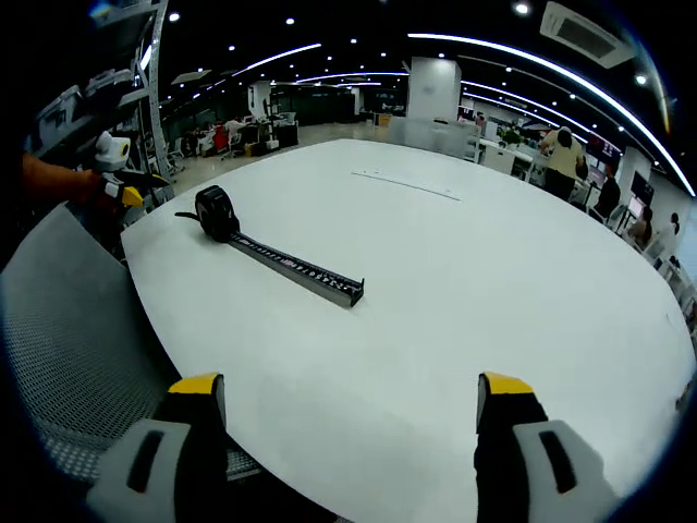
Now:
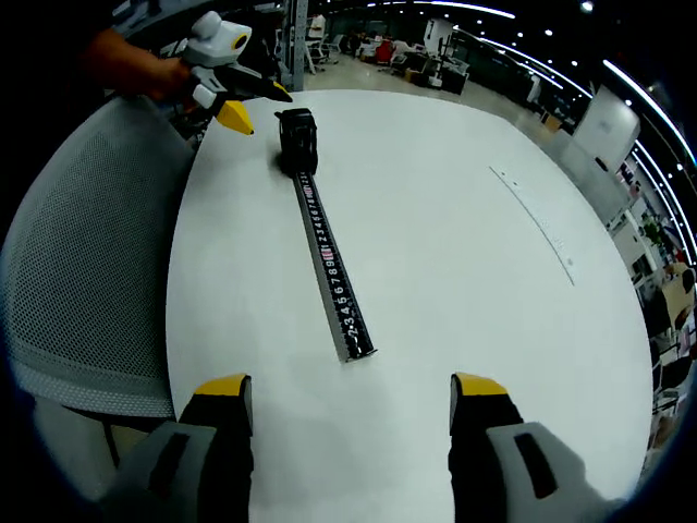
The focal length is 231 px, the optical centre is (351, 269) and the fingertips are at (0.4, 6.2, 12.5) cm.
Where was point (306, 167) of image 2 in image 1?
[232, 229]
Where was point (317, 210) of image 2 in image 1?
[260, 247]
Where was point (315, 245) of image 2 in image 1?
[275, 263]
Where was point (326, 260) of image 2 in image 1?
[290, 266]
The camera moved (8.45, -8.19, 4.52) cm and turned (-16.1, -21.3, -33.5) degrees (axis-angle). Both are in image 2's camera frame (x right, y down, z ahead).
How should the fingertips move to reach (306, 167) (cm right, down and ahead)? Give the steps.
In image 1: (232, 229)
Lens distortion: too large to triangulate
Depth by eye ≈ 28.4 cm
Right of the camera ≈ -6.1 cm
Down from the camera ≈ -13.8 cm
Offset = (right, down, depth) - fingertips = (-6.1, -13.8, 28.4) - (0.4, 6.2, 12.5) = (-6.5, -20.0, 15.9) cm
Between the fingers? no
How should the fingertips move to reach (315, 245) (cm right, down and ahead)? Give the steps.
In image 1: (275, 263)
Lens distortion: small
Corrected for the turn = (275, 263) rotated by (16.1, 21.3, 33.5) degrees = (393, 183)
Parallax in x = 393 - 315 = 78 px
Pixels from centre = 393 - 351 = 42 px
Depth = (focal length · move right - pixels from centre · move ahead) / parallax = (231 · 8.45 - 42 · 4.52) / 78 = (1951.95 - 189.84) / 78 = 1762.11 / 78 = 22.6 cm
Right of the camera = (x - centre x) · depth / focal length = (315 - 351) · 22.6 / 231 = -3.5 cm
Down from the camera = (y - centre y) · depth / focal length = (245 - 269) · 22.6 / 231 = -2.3 cm
Offset = (right, down, depth) - fingertips = (-3.5, -2.3, 22.6) - (0.4, 6.2, 12.5) = (-3.9, -8.5, 10.1) cm
Between the fingers? no
